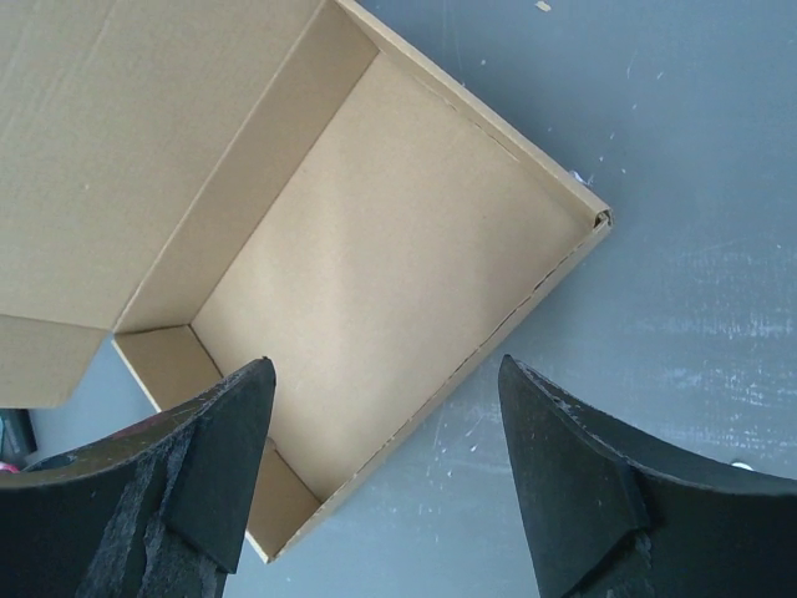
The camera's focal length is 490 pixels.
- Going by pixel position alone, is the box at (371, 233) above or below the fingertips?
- above
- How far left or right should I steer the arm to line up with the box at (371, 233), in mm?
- left: 13 millimetres
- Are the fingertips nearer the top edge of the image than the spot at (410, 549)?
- yes
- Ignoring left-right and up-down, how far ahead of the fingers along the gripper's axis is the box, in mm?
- about 153 millimetres
